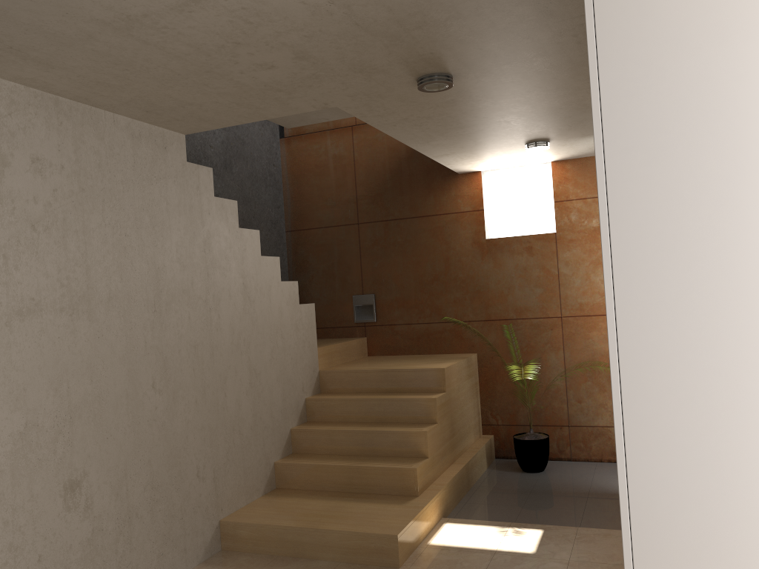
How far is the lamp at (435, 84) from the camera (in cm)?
317.8
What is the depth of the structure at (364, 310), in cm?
623.4
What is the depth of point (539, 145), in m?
4.779
